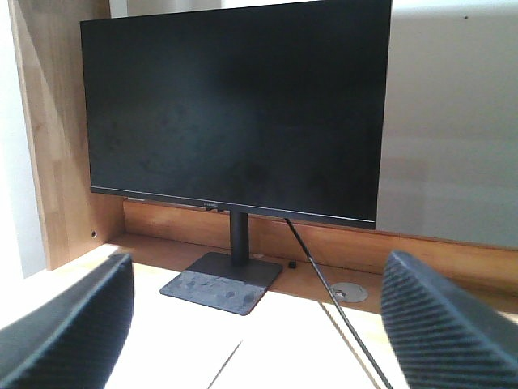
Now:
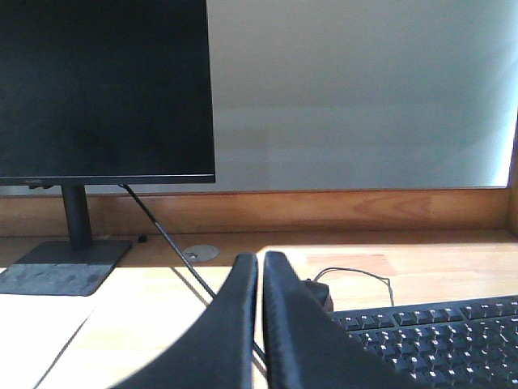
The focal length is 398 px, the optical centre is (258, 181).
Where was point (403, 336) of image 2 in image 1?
out of view
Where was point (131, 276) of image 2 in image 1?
[282, 303]
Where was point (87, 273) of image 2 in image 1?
[244, 292]
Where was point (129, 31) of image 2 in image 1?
[309, 78]
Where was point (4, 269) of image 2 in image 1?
[178, 273]
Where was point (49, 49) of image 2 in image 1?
[237, 92]
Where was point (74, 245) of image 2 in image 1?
[233, 261]
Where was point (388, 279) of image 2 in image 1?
out of view
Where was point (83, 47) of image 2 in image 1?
[266, 92]
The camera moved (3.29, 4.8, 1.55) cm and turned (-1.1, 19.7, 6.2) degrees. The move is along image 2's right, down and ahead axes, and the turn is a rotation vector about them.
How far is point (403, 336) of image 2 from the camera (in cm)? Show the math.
In image 1: out of view, so can't triangulate
Depth ≈ 44.6 cm
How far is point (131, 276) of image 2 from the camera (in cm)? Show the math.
In image 1: (282, 303)
Lens distortion: small
With the camera's turn undone = (282, 303) rotated by (1.1, -19.7, -6.2) degrees = (156, 303)
Shift in y = 303 − 276 = 27 px
Pixels from centre = 303 − 181 = 122 px
Depth = (focal length × move down − pixels from centre × move ahead) ÷ shift = (398 × 4.8 − 122 × 1.55) ÷ 27 = (1910.4 − 189.1) ÷ 27 = 1721.3 ÷ 27 = 63.8 cm
